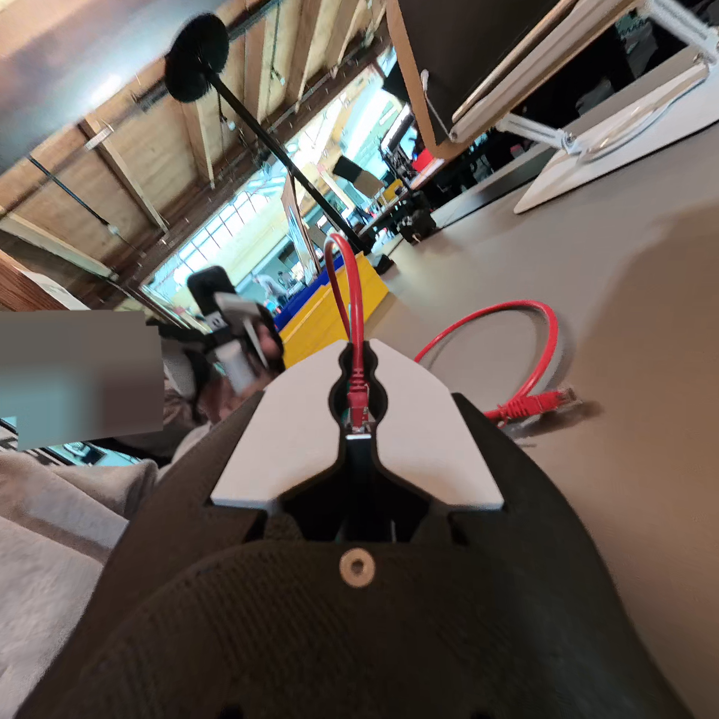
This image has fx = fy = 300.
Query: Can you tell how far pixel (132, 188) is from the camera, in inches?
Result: 159.1
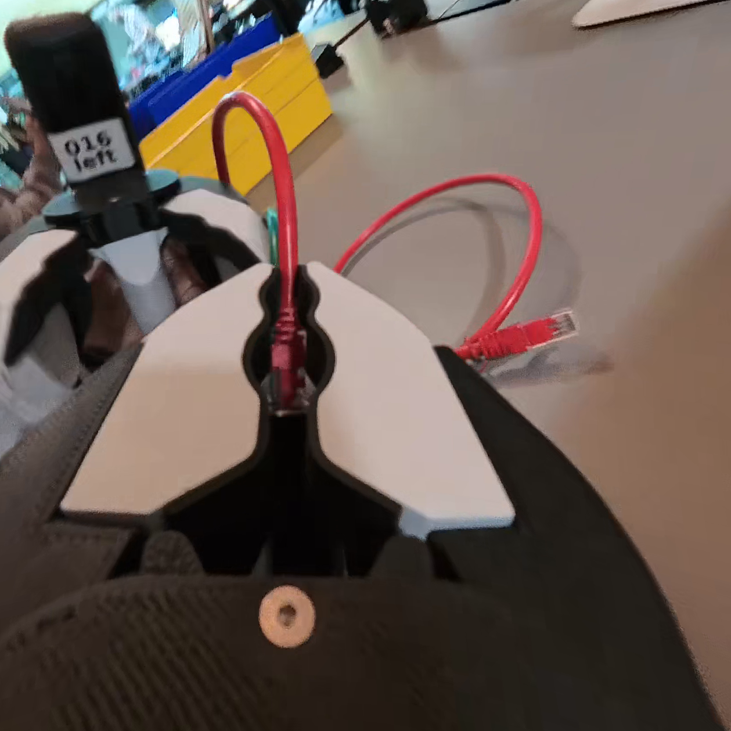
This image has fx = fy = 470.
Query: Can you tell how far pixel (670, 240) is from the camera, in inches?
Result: 9.1
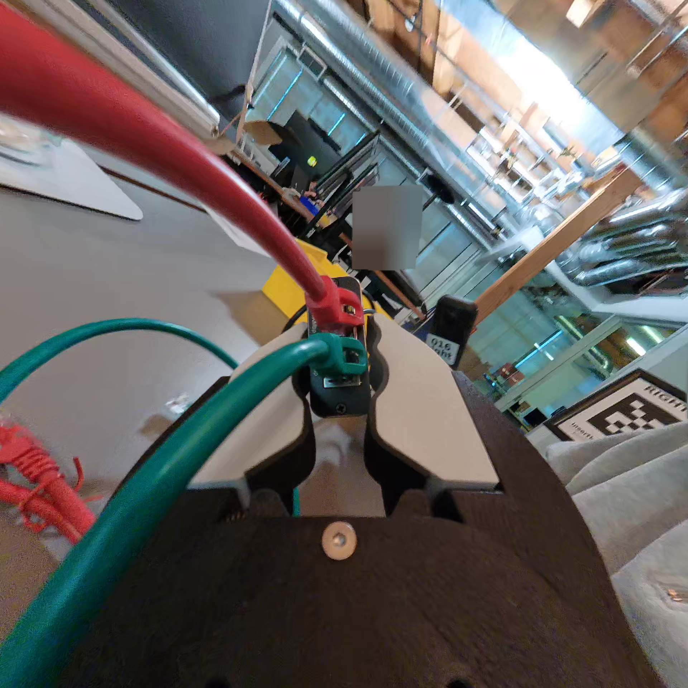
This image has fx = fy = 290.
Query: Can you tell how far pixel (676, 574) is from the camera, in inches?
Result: 9.3
